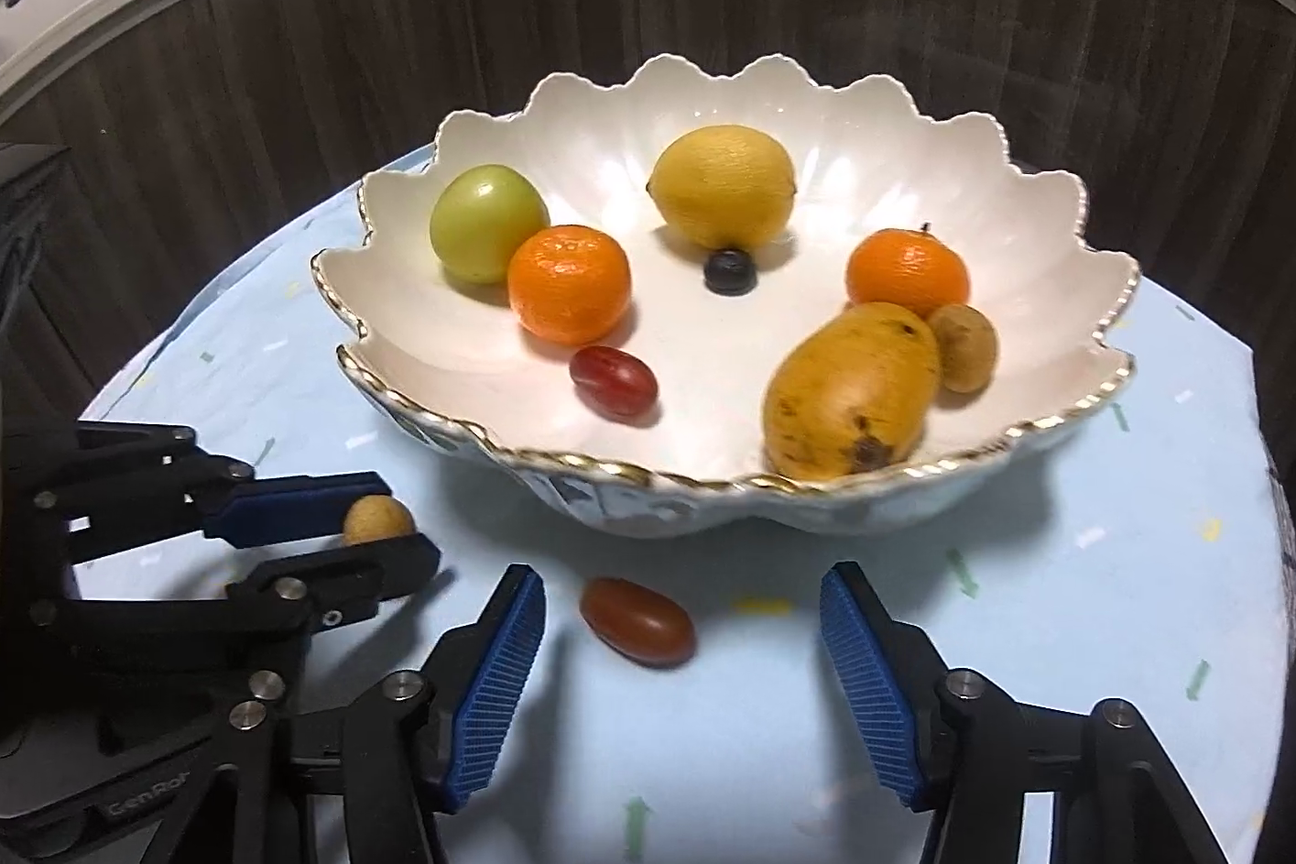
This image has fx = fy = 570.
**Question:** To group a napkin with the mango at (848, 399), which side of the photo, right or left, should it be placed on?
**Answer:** right

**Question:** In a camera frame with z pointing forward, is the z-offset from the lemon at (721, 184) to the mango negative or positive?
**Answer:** negative

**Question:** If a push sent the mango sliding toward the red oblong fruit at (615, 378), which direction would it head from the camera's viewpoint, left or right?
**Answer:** left

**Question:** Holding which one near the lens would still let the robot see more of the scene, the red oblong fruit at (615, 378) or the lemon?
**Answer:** the red oblong fruit

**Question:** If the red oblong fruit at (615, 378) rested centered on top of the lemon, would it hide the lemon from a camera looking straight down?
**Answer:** no

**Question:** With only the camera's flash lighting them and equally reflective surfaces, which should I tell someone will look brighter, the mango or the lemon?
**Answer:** the mango

